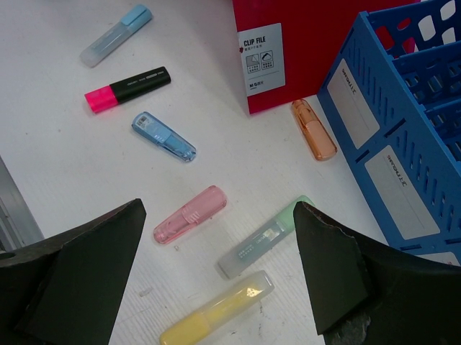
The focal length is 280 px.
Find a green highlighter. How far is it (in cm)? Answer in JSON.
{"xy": [261, 241], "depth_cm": 29.1}
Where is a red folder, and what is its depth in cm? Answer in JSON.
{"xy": [315, 26], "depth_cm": 32.1}
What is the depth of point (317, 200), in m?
0.322
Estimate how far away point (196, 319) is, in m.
0.264
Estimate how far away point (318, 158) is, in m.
0.332
